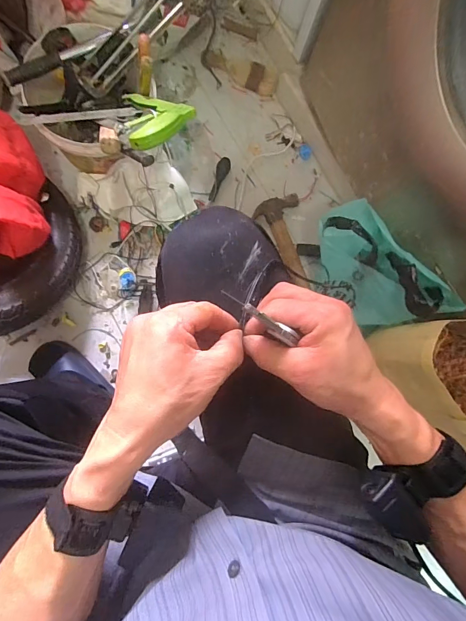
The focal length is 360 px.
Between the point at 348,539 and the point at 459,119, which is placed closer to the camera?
the point at 348,539

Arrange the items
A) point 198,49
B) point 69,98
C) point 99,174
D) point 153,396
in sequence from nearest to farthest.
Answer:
1. point 153,396
2. point 69,98
3. point 99,174
4. point 198,49

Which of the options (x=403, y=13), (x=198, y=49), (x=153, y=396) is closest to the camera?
(x=153, y=396)

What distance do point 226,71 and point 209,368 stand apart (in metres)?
0.83

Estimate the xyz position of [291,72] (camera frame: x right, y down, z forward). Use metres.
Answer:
(0.125, -0.509, 0.792)

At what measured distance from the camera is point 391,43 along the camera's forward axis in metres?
0.49

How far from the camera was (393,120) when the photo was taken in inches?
22.22

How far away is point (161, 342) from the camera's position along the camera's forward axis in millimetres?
252

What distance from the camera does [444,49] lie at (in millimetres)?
450

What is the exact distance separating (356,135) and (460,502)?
597 millimetres

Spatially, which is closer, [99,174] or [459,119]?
[459,119]

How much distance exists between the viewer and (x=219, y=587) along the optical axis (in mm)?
257

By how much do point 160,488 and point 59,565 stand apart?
0.08 m

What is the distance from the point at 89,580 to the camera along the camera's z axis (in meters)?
0.28

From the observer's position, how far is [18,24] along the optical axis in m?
0.70

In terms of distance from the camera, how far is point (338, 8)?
1.944 ft

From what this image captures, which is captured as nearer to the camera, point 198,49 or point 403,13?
point 403,13

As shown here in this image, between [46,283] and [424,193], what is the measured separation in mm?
653

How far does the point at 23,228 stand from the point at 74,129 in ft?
0.92

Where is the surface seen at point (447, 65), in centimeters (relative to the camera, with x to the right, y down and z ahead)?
(26.3, -29.9, 45.9)

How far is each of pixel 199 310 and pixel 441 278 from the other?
530mm

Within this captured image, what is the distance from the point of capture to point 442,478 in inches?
11.51

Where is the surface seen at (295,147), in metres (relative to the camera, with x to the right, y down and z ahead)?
(0.142, -0.373, 0.845)
